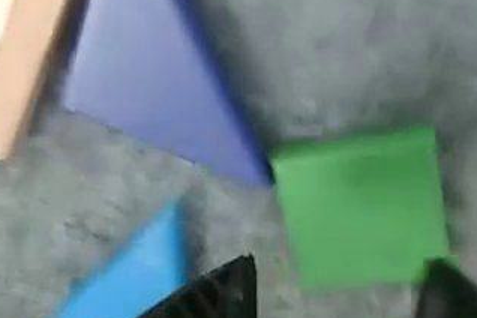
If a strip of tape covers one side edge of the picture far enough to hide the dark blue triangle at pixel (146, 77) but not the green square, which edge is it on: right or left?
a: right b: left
b
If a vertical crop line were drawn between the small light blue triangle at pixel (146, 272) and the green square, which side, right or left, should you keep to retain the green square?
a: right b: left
a
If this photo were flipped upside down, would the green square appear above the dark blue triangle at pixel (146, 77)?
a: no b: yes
b
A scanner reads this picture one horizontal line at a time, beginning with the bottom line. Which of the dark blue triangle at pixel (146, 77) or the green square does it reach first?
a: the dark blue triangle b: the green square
b
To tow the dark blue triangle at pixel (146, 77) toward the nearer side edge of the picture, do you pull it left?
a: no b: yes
b
